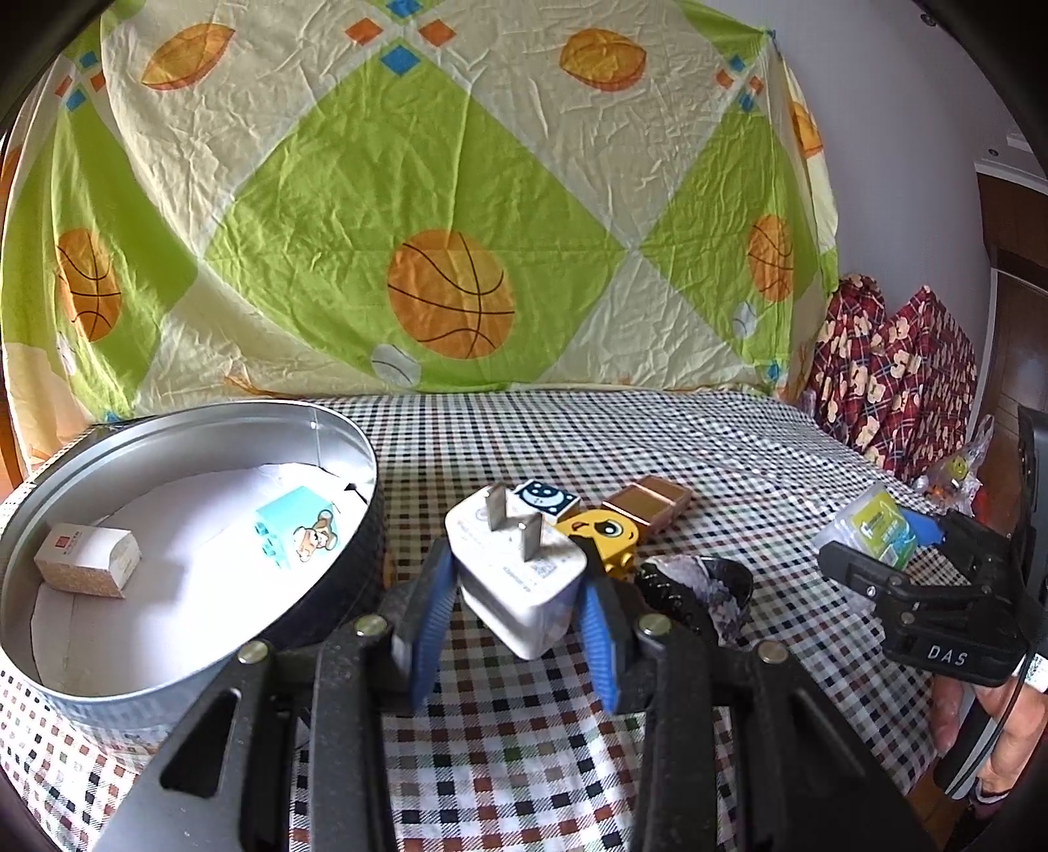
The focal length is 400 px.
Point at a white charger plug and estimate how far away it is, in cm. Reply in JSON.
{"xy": [522, 569], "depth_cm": 9.4}
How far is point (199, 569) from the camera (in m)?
0.180
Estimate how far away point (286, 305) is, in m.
0.395
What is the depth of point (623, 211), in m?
0.452
